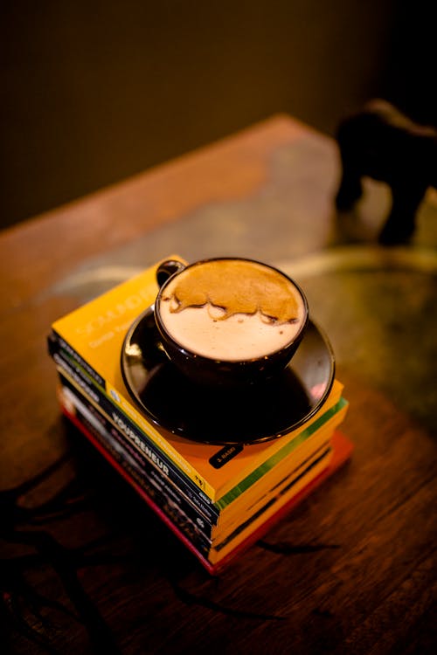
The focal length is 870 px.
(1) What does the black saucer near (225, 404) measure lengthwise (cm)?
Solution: 13.6
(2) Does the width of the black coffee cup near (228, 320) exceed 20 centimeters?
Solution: no
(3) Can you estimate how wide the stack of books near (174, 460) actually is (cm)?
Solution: 15.8
